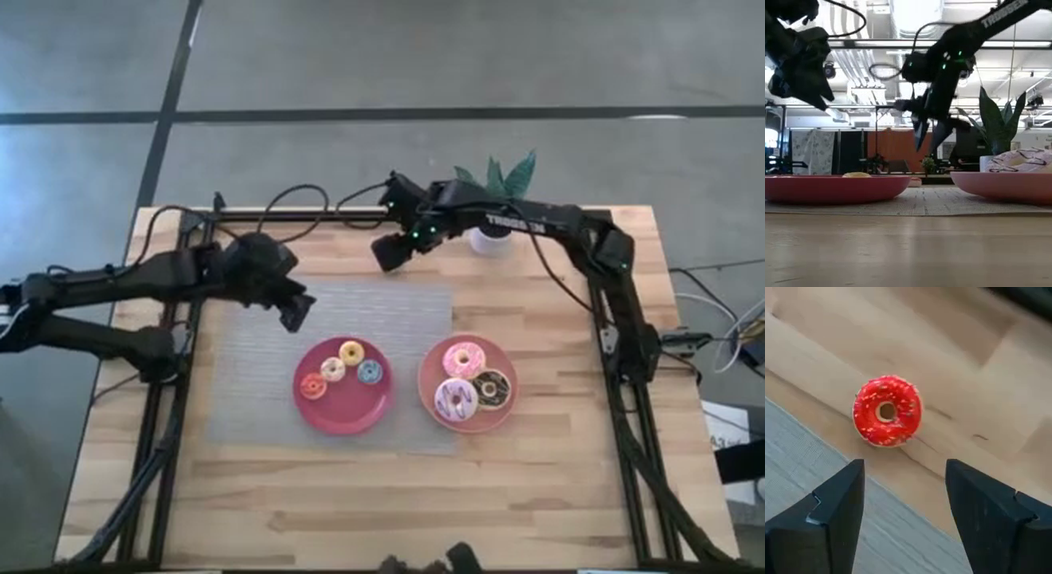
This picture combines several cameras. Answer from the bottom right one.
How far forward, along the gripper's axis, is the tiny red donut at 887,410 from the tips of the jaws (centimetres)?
7.0 cm

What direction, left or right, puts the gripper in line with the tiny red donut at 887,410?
left

